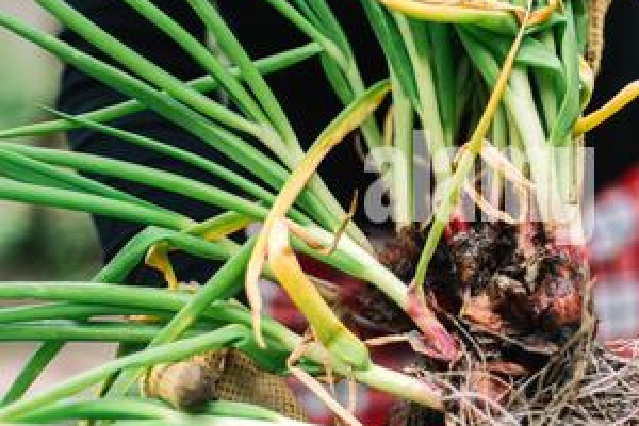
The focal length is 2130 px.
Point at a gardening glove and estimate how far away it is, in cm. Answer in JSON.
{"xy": [220, 384], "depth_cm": 144.8}
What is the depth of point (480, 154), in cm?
146.3
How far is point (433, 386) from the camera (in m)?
1.45
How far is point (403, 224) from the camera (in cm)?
149.3
